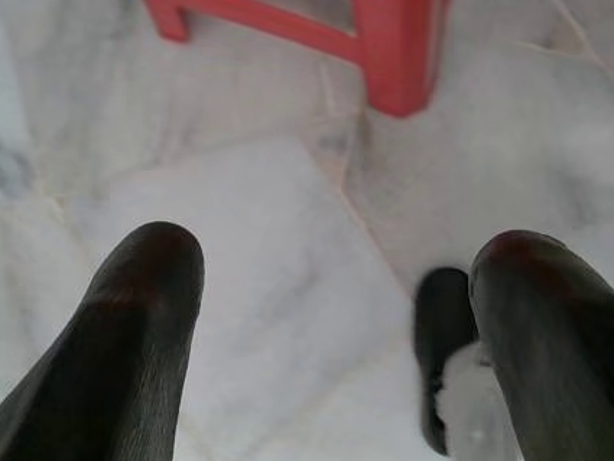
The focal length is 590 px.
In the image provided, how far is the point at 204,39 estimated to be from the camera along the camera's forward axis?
0.669 meters

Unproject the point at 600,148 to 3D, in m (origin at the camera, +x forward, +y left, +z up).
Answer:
(0.618, -0.310, 0.087)

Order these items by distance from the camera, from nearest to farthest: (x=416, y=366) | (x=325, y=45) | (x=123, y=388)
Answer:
(x=123, y=388), (x=325, y=45), (x=416, y=366)

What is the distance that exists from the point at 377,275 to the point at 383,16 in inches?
10.98

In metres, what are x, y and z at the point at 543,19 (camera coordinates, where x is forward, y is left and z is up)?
(0.634, -0.256, 0.229)

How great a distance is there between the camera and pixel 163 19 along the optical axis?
627 mm

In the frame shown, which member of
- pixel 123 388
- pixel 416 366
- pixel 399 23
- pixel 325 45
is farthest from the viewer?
pixel 416 366

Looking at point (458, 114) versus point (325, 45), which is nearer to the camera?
point (325, 45)

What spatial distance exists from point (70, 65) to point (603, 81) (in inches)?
23.58

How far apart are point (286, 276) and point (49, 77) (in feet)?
1.207

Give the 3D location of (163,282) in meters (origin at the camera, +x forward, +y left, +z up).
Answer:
(0.084, 0.021, -0.007)

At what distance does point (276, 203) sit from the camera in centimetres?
64.7

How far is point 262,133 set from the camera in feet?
2.145

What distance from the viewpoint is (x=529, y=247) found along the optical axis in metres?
0.094

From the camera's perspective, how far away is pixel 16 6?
706 mm

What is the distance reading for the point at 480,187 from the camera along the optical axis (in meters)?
0.627

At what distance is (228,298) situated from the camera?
2.118 feet

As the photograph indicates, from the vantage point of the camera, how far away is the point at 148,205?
662mm

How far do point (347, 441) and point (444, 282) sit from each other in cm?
19.9

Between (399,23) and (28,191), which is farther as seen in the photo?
(28,191)

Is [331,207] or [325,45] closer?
[325,45]

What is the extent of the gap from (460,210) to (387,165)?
91 mm

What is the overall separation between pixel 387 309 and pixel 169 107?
0.334m
